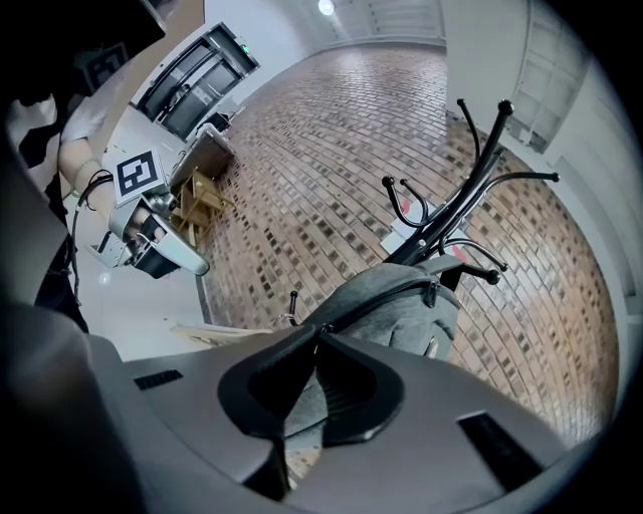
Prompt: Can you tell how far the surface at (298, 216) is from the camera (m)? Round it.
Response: 0.90 meters

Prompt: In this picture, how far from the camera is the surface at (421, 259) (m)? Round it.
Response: 0.25 meters

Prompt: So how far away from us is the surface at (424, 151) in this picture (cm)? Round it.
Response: 66 centimeters

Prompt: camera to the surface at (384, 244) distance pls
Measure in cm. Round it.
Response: 66 centimeters

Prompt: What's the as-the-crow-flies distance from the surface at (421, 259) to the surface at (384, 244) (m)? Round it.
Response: 0.43 meters

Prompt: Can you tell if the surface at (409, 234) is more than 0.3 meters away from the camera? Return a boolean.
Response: true

